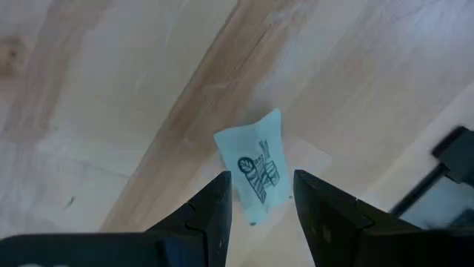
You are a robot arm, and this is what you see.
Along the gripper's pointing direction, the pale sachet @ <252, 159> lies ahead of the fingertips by 0.010 metres.
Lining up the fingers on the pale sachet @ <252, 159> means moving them 0.004 metres left and 0.004 metres up.
